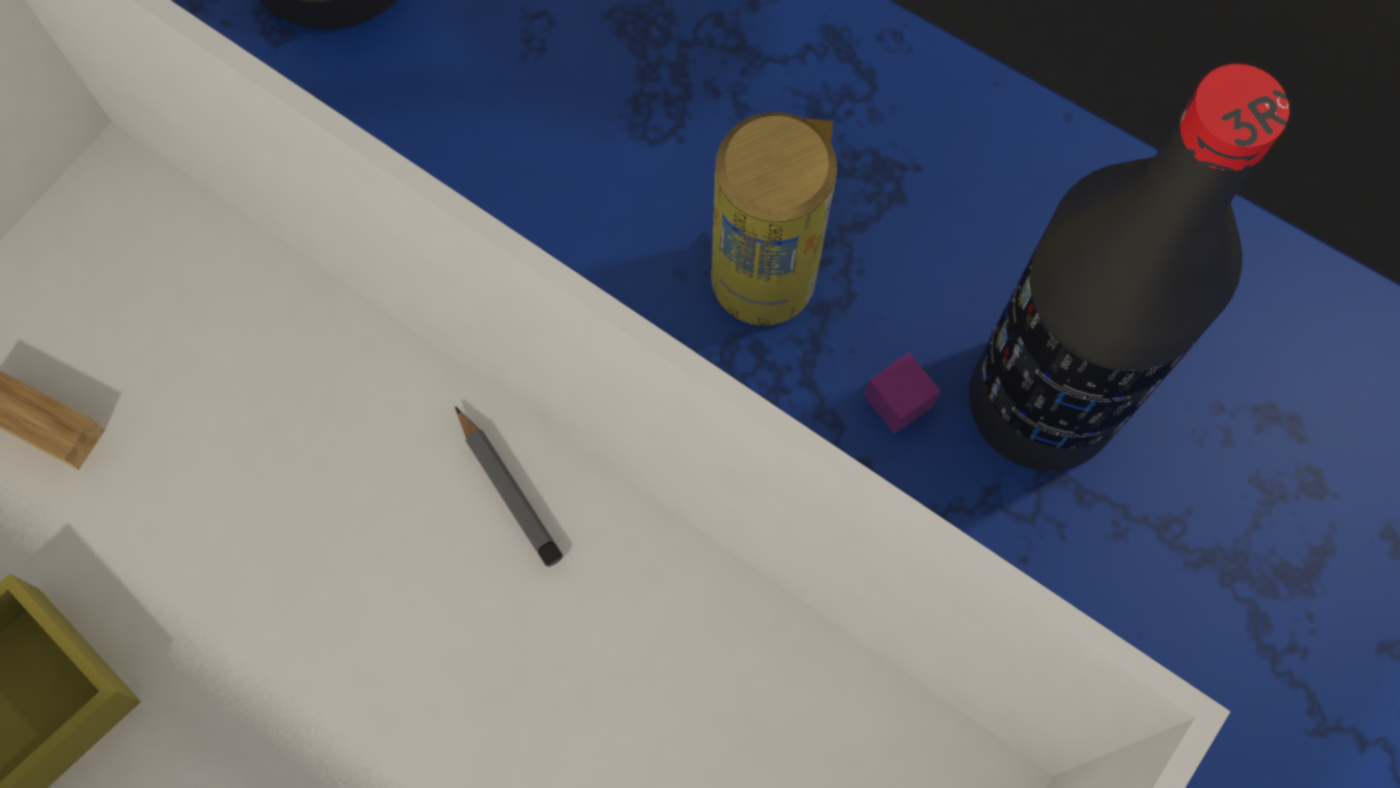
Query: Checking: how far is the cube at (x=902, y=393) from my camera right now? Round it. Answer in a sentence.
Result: The distance from the camera to the cube at (x=902, y=393) comes out to 77 centimeters.
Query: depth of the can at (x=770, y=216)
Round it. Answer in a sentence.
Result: The distance between the lens and the can at (x=770, y=216) is 69 centimeters.
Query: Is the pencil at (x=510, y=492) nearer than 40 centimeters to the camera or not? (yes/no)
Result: no
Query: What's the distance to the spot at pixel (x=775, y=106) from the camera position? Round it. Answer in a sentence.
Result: The spot at pixel (x=775, y=106) is at a depth of 85 centimeters.
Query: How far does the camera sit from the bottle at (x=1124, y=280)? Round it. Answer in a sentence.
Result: The z-distance from the camera to the bottle at (x=1124, y=280) is 59 centimeters.
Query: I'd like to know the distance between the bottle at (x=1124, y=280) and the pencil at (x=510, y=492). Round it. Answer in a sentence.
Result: Between the bottle at (x=1124, y=280) and the pencil at (x=510, y=492), the distance is 32 centimeters.
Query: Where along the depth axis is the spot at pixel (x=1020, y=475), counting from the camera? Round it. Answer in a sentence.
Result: The distance from the camera to the spot at pixel (x=1020, y=475) is 79 centimeters.
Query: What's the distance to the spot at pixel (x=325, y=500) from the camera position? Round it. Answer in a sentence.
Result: The z-distance from the camera to the spot at pixel (x=325, y=500) is 78 centimeters.
